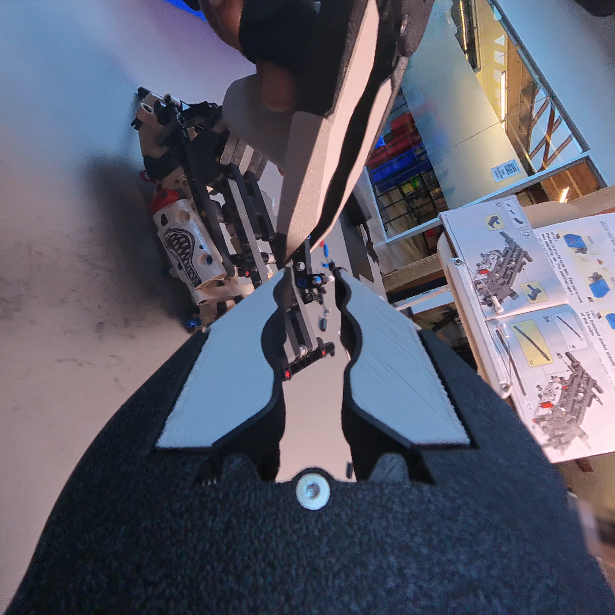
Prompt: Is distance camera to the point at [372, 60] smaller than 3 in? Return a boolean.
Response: False

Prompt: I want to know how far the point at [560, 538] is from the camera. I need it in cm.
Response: That's 4.9 cm.

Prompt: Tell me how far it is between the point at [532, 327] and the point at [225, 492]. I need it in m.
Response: About 0.493 m.

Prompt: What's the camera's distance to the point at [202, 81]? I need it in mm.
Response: Roughly 319 mm from the viewpoint.

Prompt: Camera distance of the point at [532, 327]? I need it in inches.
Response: Maybe 16.3 in.

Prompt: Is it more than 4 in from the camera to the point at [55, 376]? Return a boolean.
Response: True

